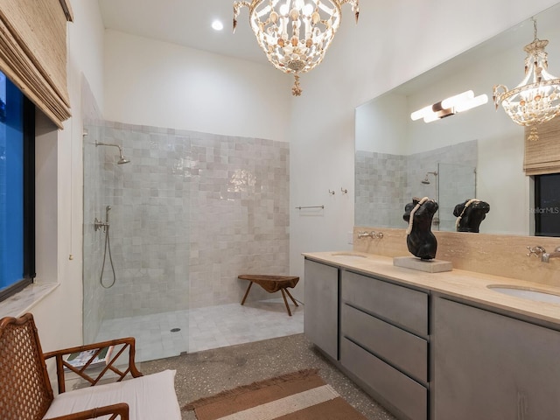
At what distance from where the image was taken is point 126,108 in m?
3.43

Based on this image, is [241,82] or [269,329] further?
[241,82]

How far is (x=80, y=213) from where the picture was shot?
224 cm

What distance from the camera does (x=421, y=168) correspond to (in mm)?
2293

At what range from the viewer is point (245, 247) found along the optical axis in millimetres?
4008

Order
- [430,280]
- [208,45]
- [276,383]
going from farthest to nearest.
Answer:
[208,45] → [276,383] → [430,280]

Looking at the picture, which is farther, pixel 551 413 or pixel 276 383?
pixel 276 383

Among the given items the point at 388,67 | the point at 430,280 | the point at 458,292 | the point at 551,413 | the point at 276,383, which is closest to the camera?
the point at 551,413

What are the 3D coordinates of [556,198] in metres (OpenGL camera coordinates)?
(1.39, 0.06, -1.47)

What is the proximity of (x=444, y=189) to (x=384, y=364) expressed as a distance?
125 cm

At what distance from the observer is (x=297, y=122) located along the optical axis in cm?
407

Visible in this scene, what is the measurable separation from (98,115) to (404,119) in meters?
2.90

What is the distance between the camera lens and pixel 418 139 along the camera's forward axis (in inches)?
91.3

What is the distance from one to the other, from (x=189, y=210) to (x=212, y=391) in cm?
172

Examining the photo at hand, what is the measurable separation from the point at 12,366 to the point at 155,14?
3394 mm

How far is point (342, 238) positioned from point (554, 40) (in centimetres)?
213

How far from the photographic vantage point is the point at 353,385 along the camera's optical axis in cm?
206

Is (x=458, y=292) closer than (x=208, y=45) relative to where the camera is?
Yes

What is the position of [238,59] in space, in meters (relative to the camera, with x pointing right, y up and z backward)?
(-0.57, 2.06, -3.99)

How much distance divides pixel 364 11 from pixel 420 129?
1397 mm

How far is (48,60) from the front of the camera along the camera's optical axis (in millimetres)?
1329

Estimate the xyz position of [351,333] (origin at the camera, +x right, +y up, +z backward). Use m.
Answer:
(0.50, -0.86, -2.03)

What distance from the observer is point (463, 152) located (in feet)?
6.43
